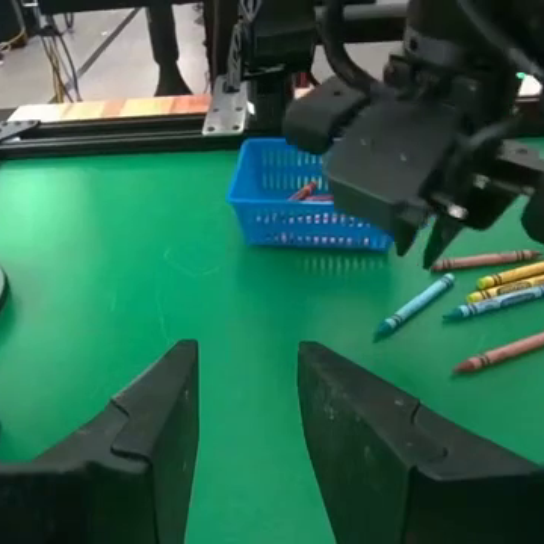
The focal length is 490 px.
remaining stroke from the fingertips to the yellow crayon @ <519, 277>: 25.8 cm
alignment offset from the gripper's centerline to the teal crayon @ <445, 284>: right: 17.5 cm / down: 8.0 cm
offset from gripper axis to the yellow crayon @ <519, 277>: right: 23.2 cm / down: 7.4 cm
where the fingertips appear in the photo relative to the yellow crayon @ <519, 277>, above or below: below
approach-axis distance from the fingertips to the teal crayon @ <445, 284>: 25.9 cm
